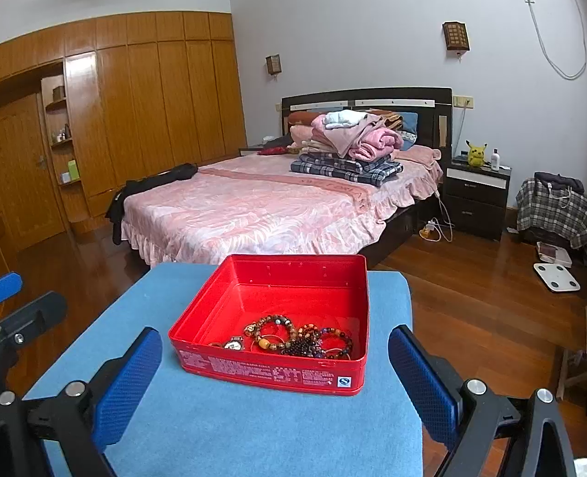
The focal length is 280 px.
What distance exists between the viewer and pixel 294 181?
4.800ft

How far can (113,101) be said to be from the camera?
2391 mm

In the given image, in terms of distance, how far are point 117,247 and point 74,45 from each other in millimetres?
2348

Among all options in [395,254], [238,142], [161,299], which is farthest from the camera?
[238,142]

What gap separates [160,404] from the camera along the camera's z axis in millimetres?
288

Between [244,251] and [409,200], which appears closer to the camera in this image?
[244,251]

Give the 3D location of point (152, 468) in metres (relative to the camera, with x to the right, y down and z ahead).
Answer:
(-0.149, 0.249, 0.201)

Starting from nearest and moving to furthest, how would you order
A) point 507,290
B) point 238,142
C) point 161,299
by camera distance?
point 161,299
point 507,290
point 238,142

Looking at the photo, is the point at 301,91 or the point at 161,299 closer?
the point at 161,299

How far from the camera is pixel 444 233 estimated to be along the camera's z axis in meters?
1.786

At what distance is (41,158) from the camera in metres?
2.199

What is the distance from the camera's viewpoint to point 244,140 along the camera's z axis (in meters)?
3.825

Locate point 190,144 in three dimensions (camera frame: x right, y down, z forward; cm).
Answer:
(-127.9, -119.6, 325.4)

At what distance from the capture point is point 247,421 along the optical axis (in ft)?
0.886

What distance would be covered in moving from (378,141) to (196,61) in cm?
292.4

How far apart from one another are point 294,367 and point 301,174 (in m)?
1.410

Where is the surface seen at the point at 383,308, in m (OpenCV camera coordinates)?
(0.149, 0.114, 0.439)

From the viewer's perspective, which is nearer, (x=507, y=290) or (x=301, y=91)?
(x=507, y=290)

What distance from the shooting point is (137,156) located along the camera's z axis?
2800 mm

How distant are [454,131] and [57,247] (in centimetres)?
395.4

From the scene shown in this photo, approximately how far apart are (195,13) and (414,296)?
396.5 centimetres

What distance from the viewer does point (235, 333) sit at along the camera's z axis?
41.2cm

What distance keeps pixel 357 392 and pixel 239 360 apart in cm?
14.5
